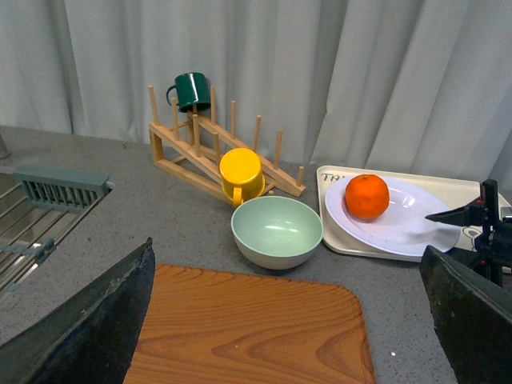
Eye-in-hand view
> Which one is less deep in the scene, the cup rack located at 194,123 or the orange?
The orange
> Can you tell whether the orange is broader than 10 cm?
No
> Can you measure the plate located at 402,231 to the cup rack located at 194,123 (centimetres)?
43.6 cm
